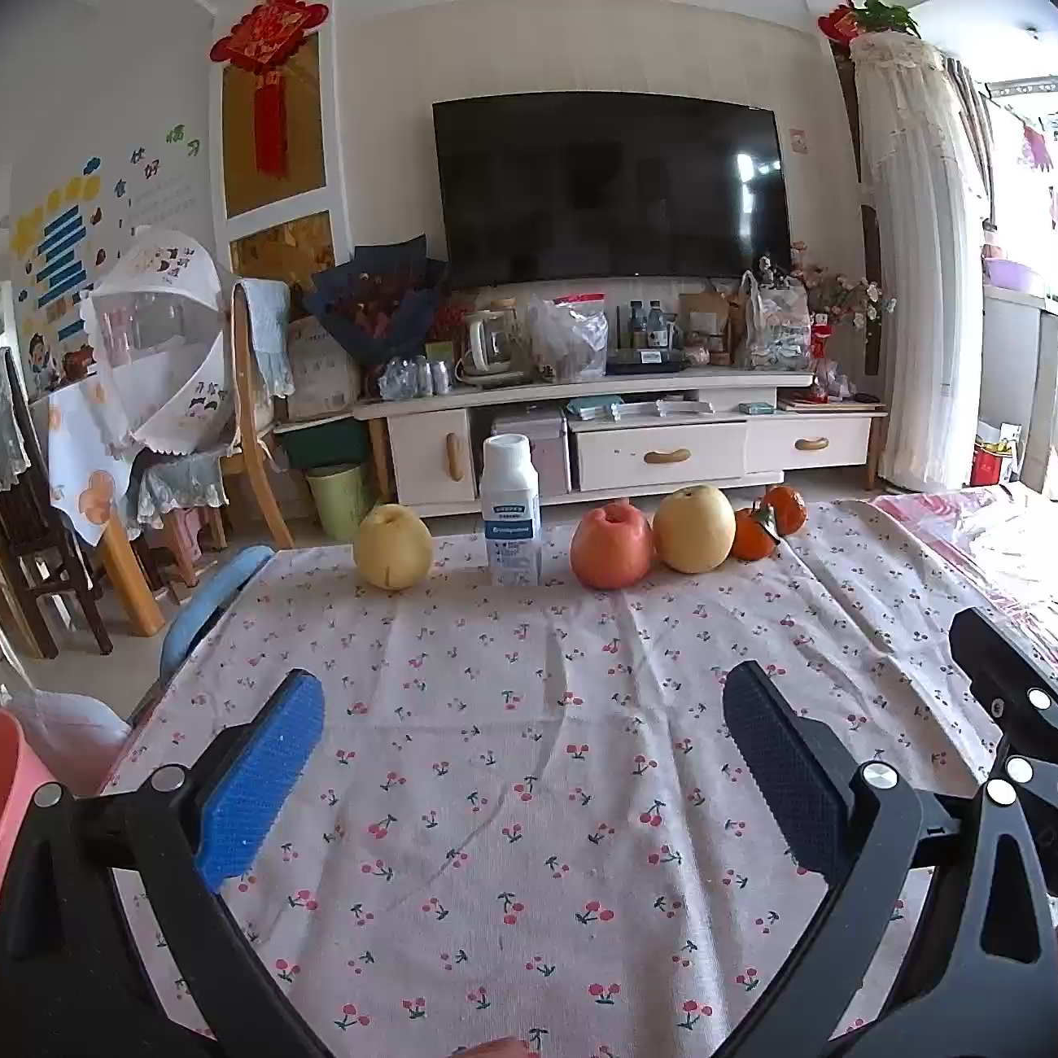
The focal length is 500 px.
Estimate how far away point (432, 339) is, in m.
1.497
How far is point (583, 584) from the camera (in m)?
0.452
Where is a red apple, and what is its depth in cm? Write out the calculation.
Position in the image: (613, 538)
Edge pixels: (570, 564), (651, 531)
Size in pixels = sqrt((651 - 570)**2 + (564 - 531)**2) = 87 px
Physical size ~ 7.7 cm
Distance = focal length * physical size / size in pixels = 500 * 7.7 / 87 = 44.3 cm
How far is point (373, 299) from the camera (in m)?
1.345
